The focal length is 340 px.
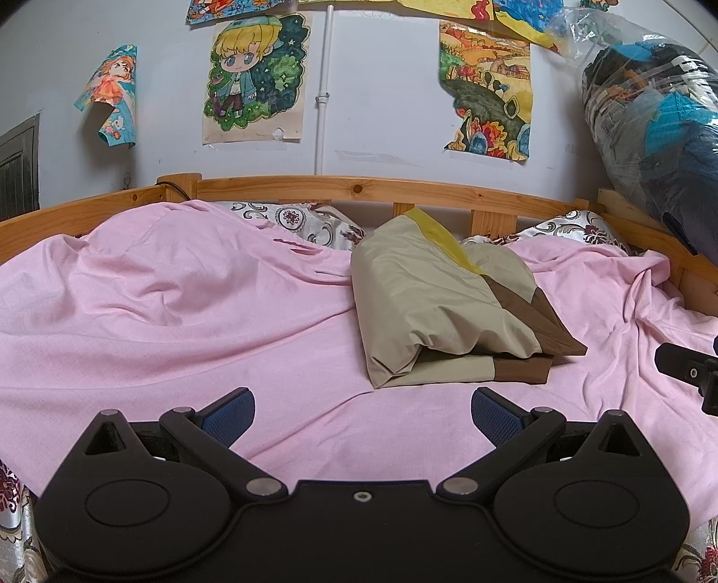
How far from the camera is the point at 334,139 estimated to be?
2.319 ft

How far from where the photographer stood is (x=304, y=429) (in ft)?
0.903

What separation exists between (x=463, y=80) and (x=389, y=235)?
518 millimetres

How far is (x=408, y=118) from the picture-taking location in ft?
2.265

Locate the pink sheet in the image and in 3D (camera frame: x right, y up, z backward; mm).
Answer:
[180,314], at (-202, -8, -320)

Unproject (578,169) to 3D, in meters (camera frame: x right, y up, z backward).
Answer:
(0.582, 0.380, -0.725)

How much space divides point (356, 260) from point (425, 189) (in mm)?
332

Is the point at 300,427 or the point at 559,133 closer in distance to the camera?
the point at 300,427

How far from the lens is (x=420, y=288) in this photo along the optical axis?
14.15 inches

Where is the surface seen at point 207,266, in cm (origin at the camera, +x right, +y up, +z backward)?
(-19.0, 4.9, -36.4)

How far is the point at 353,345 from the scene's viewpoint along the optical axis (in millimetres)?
408

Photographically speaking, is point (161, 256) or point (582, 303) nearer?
point (161, 256)

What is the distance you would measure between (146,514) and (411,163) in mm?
801

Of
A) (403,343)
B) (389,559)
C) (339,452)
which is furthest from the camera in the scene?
(403,343)

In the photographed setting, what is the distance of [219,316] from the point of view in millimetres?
359

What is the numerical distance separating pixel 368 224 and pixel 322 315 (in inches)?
14.01

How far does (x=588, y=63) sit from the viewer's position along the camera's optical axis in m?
0.521

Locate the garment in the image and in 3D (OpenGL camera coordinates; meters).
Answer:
(442, 305), at (0.075, 0.002, -0.326)

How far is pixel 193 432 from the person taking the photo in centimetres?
7.4
